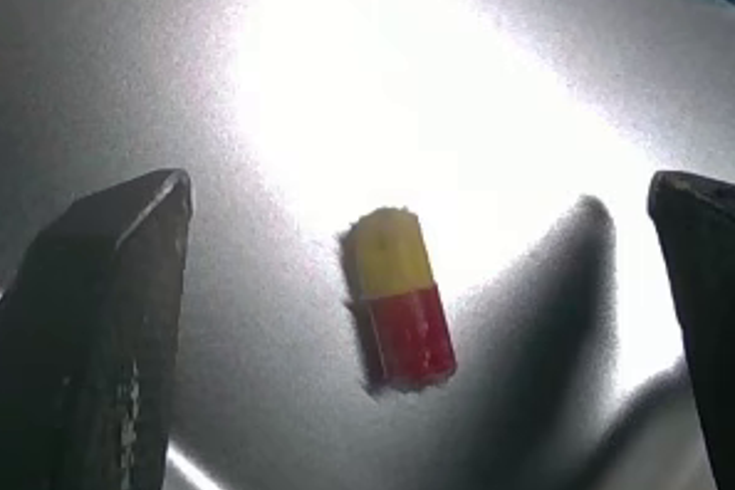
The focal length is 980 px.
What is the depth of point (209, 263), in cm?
10.4
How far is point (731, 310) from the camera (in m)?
0.09
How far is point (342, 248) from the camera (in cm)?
10.7
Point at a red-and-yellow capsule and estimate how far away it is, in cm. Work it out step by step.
Position in the image: (402, 298)
Endpoints: (375, 211), (425, 387)
Size in pixels = √((425 − 375)² + (387 − 211)²) = 183 px
Physical size ≈ 1.9 cm
Distance from the camera = focal length × physical size ÷ size in pixels = 980 × 1.9 ÷ 183 = 10.2 cm
